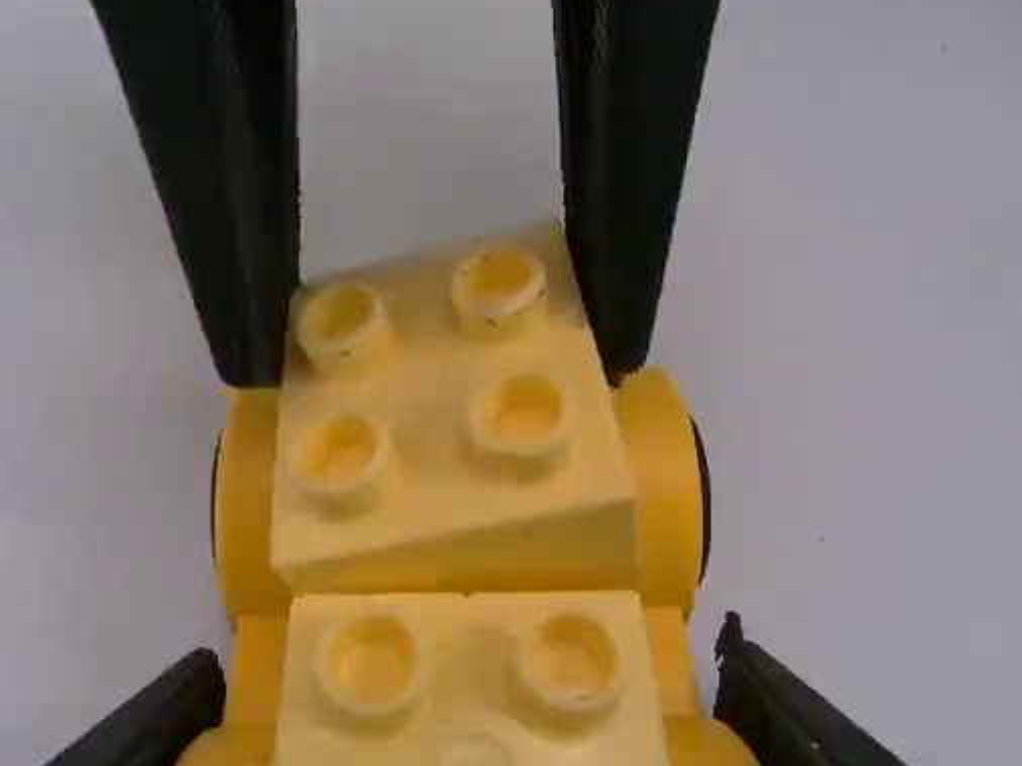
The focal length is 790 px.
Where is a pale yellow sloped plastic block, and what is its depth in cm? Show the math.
Pixel: (467, 734)
Edge pixels: (277, 736), (663, 736)
Span in the image = 663 - 277 = 386 px
Physical span ≈ 3.0 cm
Depth = focal length * physical span / span in the image = 790 * 3.0 / 386 = 6.1 cm
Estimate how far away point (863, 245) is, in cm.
16.5
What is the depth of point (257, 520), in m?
0.09
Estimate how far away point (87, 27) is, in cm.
21.0
